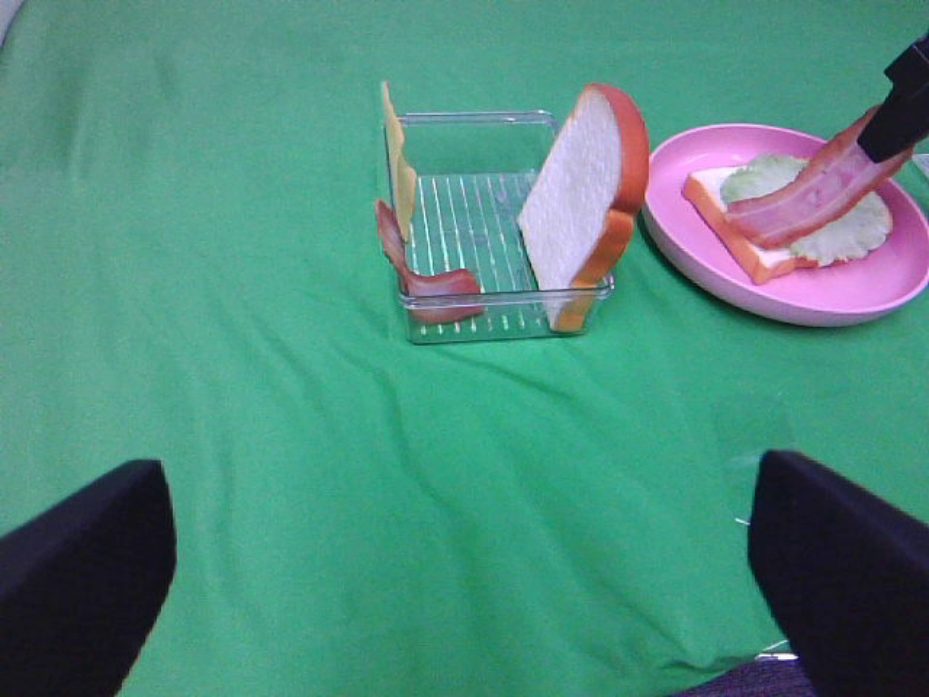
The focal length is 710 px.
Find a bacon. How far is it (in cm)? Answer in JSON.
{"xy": [839, 174], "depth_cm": 46.3}
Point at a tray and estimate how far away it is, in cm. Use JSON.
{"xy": [475, 160], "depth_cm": 58.3}
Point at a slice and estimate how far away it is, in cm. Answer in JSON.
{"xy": [575, 221], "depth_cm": 44.2}
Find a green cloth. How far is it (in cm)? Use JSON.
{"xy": [491, 516], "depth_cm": 38.9}
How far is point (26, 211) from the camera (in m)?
0.52
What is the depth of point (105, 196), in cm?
53.2
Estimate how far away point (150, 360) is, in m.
0.44
